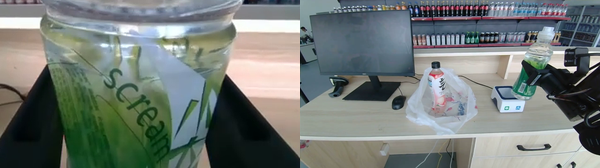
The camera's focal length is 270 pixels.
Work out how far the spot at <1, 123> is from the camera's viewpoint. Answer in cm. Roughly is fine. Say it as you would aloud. forty-five centimetres
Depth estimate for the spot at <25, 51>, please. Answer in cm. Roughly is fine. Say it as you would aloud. fifty-one centimetres
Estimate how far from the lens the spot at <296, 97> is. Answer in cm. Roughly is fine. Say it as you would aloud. fifty-three centimetres
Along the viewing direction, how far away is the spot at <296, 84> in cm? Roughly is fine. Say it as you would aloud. fifty-two centimetres
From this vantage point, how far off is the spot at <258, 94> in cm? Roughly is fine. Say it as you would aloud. fifty-three centimetres
